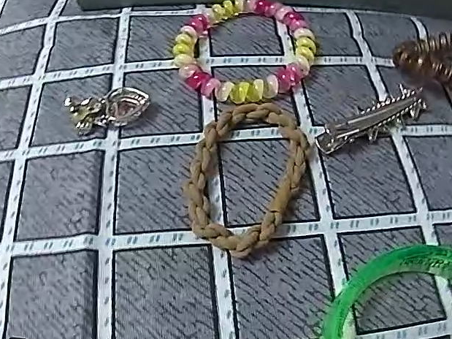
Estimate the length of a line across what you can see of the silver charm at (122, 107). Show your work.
Physical span ≈ 3.6 cm
Edge pixels: (70, 119), (151, 102)
Span in pixels = √((151 − 70)² + (119 − 102)²) = 83 px
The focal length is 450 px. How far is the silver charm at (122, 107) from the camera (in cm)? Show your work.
Depth = focal length × physical span ÷ span in pixels = 450 × 3.6 ÷ 83 = 19.5 cm
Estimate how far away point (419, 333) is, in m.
0.14
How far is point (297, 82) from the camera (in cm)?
19.9
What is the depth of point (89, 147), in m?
0.18
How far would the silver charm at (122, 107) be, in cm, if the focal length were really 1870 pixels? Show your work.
Depth = focal length × physical span ÷ span in pixels = 1870 × 3.6 ÷ 83 = 81.1 cm
